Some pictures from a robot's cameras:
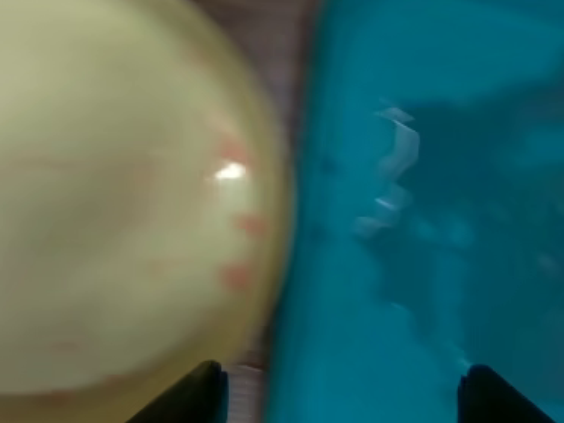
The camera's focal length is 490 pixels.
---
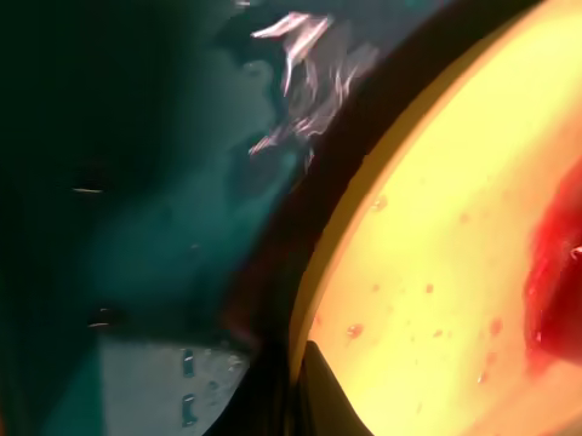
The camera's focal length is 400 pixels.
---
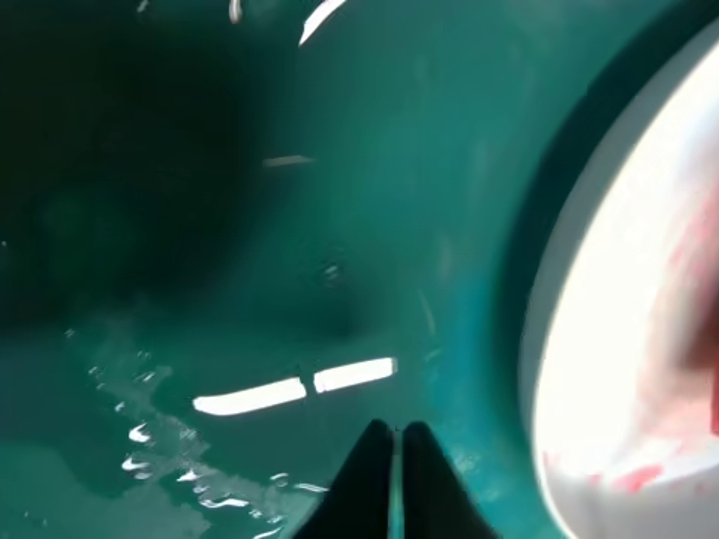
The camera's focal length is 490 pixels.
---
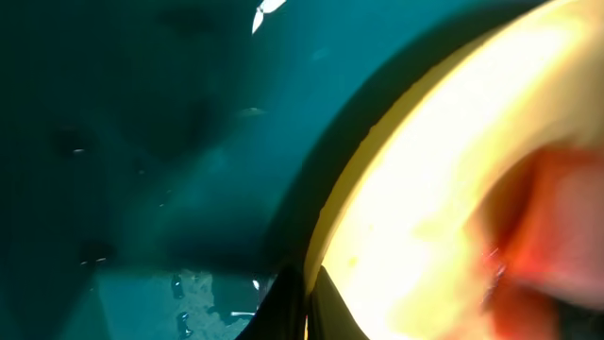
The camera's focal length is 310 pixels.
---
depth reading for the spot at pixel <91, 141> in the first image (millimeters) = 203
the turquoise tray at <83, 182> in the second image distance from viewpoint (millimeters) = 71
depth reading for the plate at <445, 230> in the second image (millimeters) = 98
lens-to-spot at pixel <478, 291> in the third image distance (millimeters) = 113
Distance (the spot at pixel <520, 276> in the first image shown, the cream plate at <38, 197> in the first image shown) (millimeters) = 221
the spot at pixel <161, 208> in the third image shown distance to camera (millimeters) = 92
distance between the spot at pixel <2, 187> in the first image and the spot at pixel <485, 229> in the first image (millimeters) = 210
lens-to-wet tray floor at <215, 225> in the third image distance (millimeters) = 95
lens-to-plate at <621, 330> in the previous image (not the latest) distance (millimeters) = 127
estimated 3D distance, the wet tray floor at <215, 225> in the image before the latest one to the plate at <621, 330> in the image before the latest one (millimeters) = 106
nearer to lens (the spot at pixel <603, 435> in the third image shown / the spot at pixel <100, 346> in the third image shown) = spot at pixel <100, 346> in the third image shown
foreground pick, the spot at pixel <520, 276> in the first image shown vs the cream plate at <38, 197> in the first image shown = cream plate at <38, 197> in the first image shown
